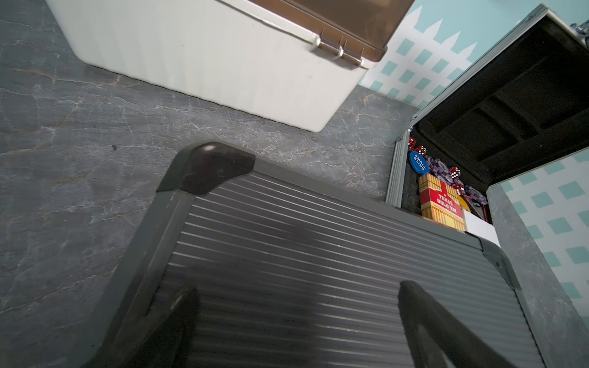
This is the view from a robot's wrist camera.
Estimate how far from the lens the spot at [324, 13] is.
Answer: 19.1 centimeters
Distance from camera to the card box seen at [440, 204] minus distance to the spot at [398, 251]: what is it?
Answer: 15.7 centimeters
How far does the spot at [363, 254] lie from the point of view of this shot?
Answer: 15.1 centimeters
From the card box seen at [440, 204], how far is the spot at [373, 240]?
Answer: 23.1 centimeters
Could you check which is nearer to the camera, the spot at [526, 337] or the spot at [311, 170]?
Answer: the spot at [526, 337]
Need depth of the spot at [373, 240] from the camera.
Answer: 16.0 centimeters
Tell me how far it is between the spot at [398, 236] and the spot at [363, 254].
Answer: 4.2 centimeters
